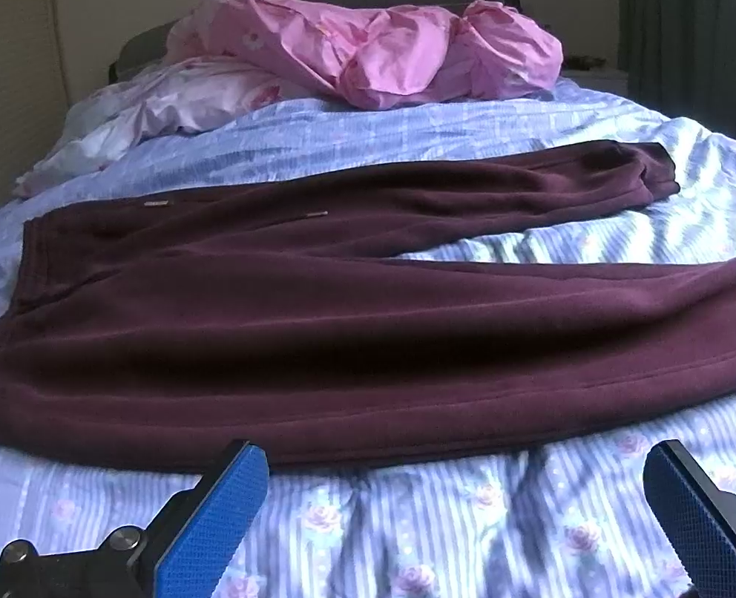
1. which one closer to camera, pixel 629,119 or pixel 507,306?
Pixel 507,306.
2. Let me know the depth of pixel 274,524.
About 248 mm.
3. Tell me the distance from the camera to pixel 289,466.
About 270 mm.
4. I'd like to know the distance between pixel 196,418 and pixel 344,356.
About 112 mm.
5. Now find how far pixel 565,465 is from pixel 629,119.
About 715 mm.
6. Check whether pixel 344,356 lies at a greater depth than pixel 565,465.
Yes.
7. Give the depth of pixel 196,418 relative to the camera.
About 290 mm.
